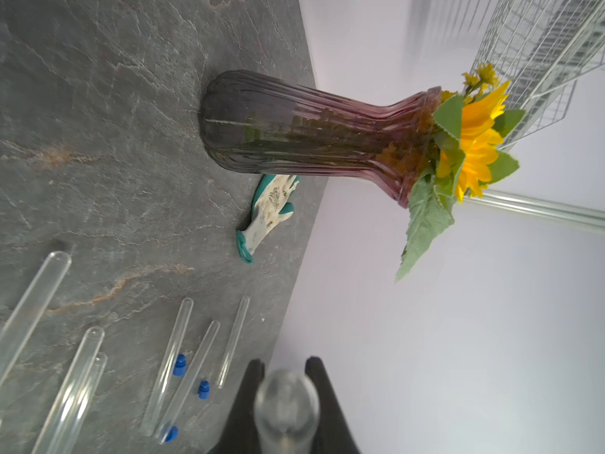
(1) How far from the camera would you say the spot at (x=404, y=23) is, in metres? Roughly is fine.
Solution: 0.44 metres.
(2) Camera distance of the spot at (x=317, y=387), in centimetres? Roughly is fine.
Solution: 7 centimetres.
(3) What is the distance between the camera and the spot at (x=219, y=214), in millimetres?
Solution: 335 millimetres.
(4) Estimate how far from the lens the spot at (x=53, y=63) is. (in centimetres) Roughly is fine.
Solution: 14 centimetres.
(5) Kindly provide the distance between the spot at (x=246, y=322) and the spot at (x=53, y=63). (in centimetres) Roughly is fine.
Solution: 46 centimetres.
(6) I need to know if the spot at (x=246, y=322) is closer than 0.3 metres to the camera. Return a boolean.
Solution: False
